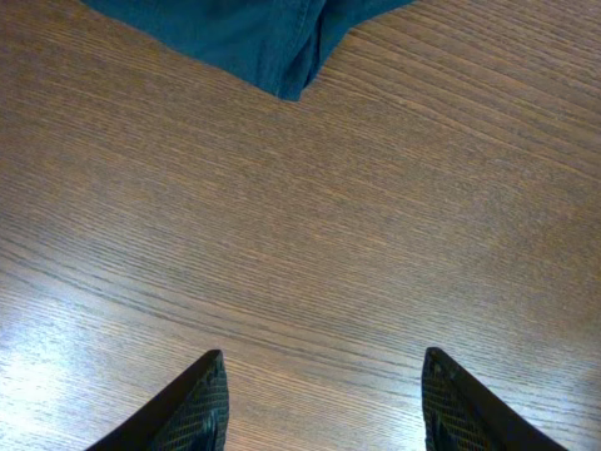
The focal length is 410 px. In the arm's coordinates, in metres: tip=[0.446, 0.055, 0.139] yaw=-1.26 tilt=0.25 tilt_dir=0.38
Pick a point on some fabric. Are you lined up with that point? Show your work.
Fabric: pixel (269, 39)
Going straight down, the gripper lands at: (331, 232)
Gap right in the picture ≈ -0.030 m
Gap up in the picture ≈ 0.098 m
Picture right, in the arm's axes = (cos(yaw), sin(yaw)) = (cos(-1.26), sin(-1.26)) = (0.306, -0.952)
Picture up, in the arm's axes = (-sin(yaw), cos(yaw)) = (0.952, 0.306)
Move = gap right × picture right + gap up × picture up = -0.030 × (0.306, -0.952) + 0.098 × (0.952, 0.306) = (0.084, 0.059) m
Goal = tip + move = (0.446, 0.055) + (0.084, 0.059) = (0.530, 0.114) m
Distance to move = √(0.084² + 0.059²) = 0.103 m
Lined up (within 0.02 m)? 0.103 ≥ 0.02, so no
